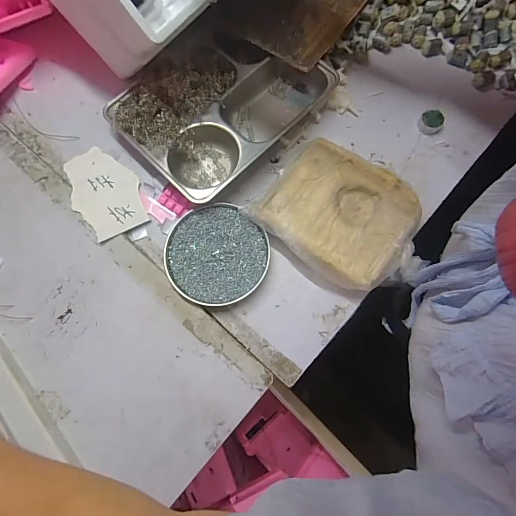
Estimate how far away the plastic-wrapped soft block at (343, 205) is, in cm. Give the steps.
Edge pixels: (284, 167), (403, 265)
Real size ≈ 20.7 cm
Size in pixels = sqrt((403 - 284)^2 + (265 - 167)^2) = 154 px
Focal length ≈ 330 px
Depth = focal length * real size / size in pixels = 330 * 20.7 / 154 = 44.4 cm
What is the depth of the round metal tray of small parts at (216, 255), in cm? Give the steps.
Edge pixels: (163, 255), (270, 255)
Real size ≈ 14.3 cm
Size in pixels = 270 - 163 = 107 px
Depth = focal length * real size / size in pixels = 330 * 14.3 / 107 = 44.1 cm
